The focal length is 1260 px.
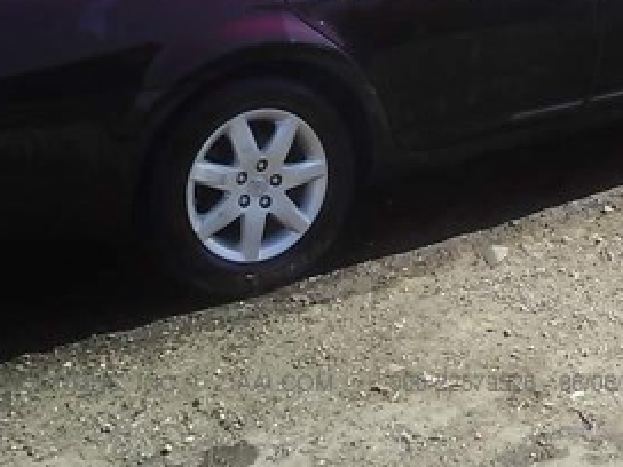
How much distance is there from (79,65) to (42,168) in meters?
0.30

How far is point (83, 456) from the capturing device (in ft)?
10.3

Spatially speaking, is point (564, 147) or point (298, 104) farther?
point (564, 147)

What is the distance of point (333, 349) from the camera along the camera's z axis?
3.61 m

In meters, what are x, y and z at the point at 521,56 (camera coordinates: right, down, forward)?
(0.71, -0.60, 4.22)

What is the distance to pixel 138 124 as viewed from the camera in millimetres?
3578

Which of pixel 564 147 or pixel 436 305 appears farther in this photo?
pixel 564 147

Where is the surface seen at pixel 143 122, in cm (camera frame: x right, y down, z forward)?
(-48, -31, 358)

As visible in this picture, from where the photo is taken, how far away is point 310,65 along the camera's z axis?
12.6 feet

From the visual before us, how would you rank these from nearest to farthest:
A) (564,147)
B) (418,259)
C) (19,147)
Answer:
(19,147) < (418,259) < (564,147)

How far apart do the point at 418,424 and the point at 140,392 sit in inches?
29.3

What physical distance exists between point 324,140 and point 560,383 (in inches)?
42.2

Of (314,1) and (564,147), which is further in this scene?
(564,147)

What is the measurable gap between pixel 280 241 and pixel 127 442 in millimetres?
984

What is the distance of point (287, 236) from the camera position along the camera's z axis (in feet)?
13.1

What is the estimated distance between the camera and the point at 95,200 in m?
3.61

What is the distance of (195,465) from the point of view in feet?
10.2

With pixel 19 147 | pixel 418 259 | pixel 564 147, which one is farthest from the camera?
pixel 564 147

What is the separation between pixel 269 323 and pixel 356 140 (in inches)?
27.2

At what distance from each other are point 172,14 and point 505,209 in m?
1.54

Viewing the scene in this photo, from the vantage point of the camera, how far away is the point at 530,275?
399cm

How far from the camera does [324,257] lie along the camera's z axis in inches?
164

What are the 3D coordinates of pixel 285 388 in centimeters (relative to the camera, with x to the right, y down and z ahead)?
(-7, 41, 343)
